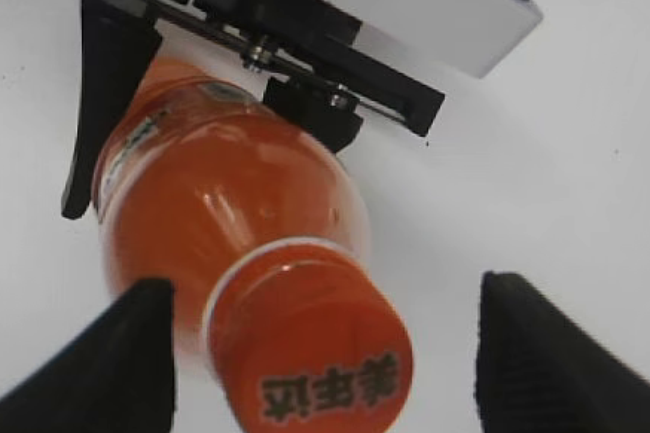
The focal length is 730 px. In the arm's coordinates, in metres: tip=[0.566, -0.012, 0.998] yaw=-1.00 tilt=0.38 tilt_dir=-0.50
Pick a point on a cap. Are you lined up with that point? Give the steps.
Cap: pixel (323, 389)
Spot straight below the gripper: (332, 333)
Gap right in the image ≈ -0.005 m
Gap up in the image ≈ -0.003 m
Image right, in the arm's axes = (cos(yaw), sin(yaw)) = (cos(-1.00), sin(-1.00)) = (0.540, -0.841)
Image up, in the arm's axes = (-sin(yaw), cos(yaw)) = (0.841, 0.540)
Move = gap right × image right + gap up × image up = -0.005 × (0.540, -0.841) + (-0.003) × (0.841, 0.540) = (-0.005, 0.003) m
Target = tip + move = (0.566, -0.012) + (-0.005, 0.003) = (0.561, -0.009) m
Length of the move = √((-0.005)² + 0.003²) = 0.006 m
Lined up (within 0.02 m)? 0.006 < 0.02, so yes
